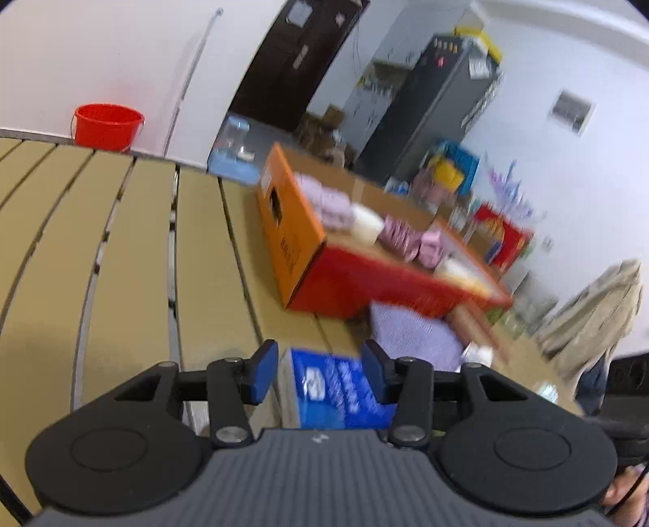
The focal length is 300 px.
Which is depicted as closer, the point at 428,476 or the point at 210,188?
the point at 428,476

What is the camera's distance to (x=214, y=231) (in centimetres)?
26.8

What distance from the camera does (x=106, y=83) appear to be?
0.88m

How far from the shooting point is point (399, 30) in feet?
8.91

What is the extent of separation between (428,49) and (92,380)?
296.8 cm

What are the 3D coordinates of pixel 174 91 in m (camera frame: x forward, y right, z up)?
(1.047, -0.651, 0.802)

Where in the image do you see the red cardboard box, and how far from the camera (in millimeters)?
(365, 280), 231 millimeters

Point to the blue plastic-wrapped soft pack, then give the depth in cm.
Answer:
[339, 395], 15.7 cm

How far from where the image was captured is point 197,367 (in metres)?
0.16

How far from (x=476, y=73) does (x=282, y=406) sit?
9.074 feet

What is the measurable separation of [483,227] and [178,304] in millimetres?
1755

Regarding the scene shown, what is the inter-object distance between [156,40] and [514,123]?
8.217ft

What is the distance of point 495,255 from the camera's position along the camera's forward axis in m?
1.54

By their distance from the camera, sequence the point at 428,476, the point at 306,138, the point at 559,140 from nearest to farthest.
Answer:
the point at 428,476 < the point at 559,140 < the point at 306,138

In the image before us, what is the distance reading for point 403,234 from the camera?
16.78 inches

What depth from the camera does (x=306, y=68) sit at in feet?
9.98

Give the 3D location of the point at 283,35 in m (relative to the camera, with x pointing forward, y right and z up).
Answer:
(2.658, -0.435, 2.718)

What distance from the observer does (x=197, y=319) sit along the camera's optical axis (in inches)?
7.22

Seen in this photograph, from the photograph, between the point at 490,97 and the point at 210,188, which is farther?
the point at 490,97
